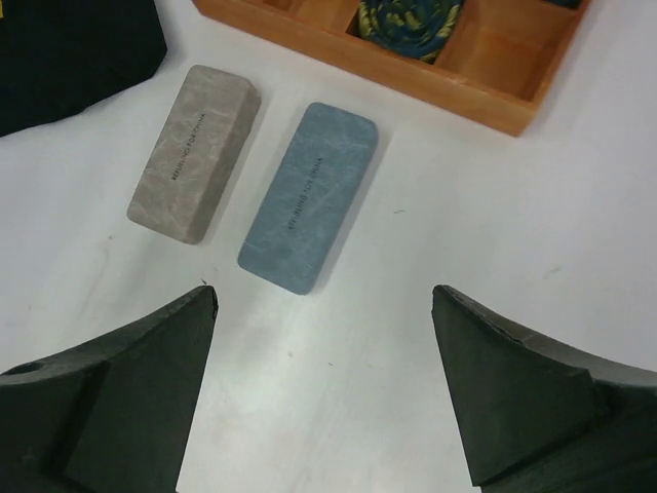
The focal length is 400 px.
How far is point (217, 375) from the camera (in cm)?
35.9
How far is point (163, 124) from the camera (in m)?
0.365
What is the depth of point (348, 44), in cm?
33.9
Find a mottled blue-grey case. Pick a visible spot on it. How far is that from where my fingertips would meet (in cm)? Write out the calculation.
Where the fingertips would meet: at (323, 293), depth ≈ 14.9 cm
Mottled blue-grey case: at (313, 189), depth ≈ 33.5 cm
Forward = object depth - fingertip depth = 33.5 - 14.9 = 18.6 cm
Right of the fingertips ≈ -1.1 cm
Down from the fingertips ≈ -6.6 cm
Total distance = √(forward² + right² + down²) = √(18.6² + (-1.1)² + (-6.6)²) = 19.8 cm
